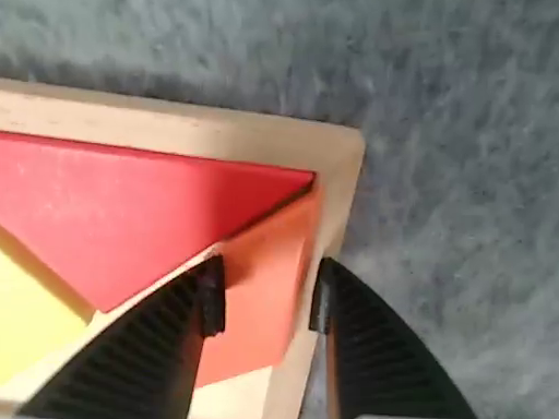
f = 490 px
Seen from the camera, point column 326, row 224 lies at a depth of 120 mm.
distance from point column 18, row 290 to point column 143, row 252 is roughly 36 mm
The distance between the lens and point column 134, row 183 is 112 mm.
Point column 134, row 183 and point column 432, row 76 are 70 mm apart.
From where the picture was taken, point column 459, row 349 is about 149 mm away.
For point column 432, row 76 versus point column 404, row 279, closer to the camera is point column 432, row 76.
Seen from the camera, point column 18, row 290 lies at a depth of 126 mm.
